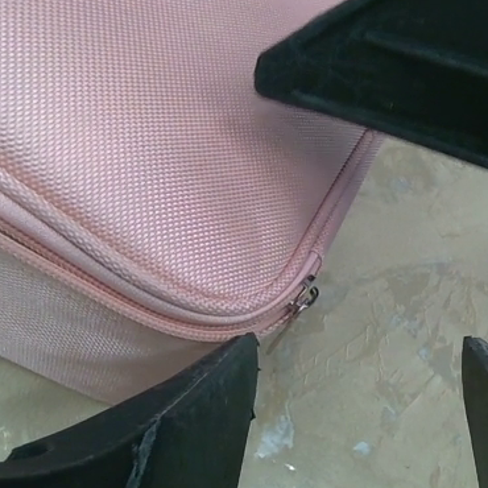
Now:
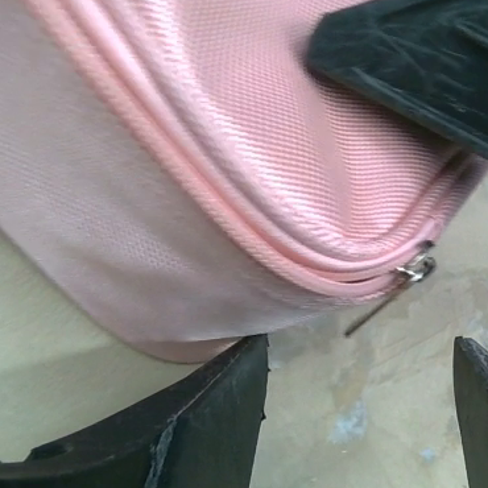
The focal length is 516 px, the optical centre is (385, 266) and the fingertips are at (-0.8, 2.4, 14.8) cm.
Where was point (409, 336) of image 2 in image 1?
[327, 346]
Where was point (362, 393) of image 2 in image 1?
[285, 408]
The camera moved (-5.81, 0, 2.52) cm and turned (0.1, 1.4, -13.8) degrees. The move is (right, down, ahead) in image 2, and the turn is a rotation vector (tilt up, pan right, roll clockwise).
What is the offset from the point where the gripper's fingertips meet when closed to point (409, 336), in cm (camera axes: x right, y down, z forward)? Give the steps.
In image 1: (327, 346)
Lens distortion: small
Corrected for the turn = (327, 346) rotated by (-0.1, -1.4, 13.8) degrees = (297, 329)
Shift in x = 297 - 409 = -112 px
Pixels from centre = 297 - 385 = -88 px
Depth = (focal length × move right - pixels from centre × move ahead) / shift = (516 × (-5.81) - (-88) × 2.52) / (-112) = (-2997.96 - (-221.76)) / (-112) = -2776.2 / (-112) = 24.8 cm
Right of the camera = (x - centre x) × depth / focal length = (409 - 385) × 24.8 / 516 = 1.2 cm
Down from the camera = (y - centre y) × depth / focal length = (336 - 266) × 24.8 / 516 = 3.4 cm
Offset = (right, down, depth) - fingertips = (1.2, 3.4, 24.8) - (-0.8, 2.4, 14.8) = (2.0, 1.0, 10.0) cm
If I closed now, would that point be between the fingertips? no
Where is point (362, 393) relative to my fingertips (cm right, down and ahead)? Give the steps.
In image 1: (285, 408)
Lens distortion: small
Corrected for the turn = (285, 408) rotated by (-0.1, -1.4, 13.8) degrees = (241, 380)
Shift in x = 241 - 362 = -121 px
Pixels from centre = 241 - 385 = -144 px
Depth = (focal length × move right - pixels from centre × move ahead) / shift = (516 × (-5.81) - (-144) × 2.52) / (-121) = (-2997.96 - (-362.88)) / (-121) = -2635.08 / (-121) = 21.8 cm
Right of the camera = (x - centre x) × depth / focal length = (362 - 385) × 21.8 / 516 = -1.0 cm
Down from the camera = (y - centre y) × depth / focal length = (393 - 266) × 21.8 / 516 = 5.4 cm
Offset = (right, down, depth) - fingertips = (-1.0, 5.4, 21.8) - (-0.8, 2.4, 14.8) = (-0.2, 3.0, 7.0) cm
If I closed now, would that point be between the fingertips? no
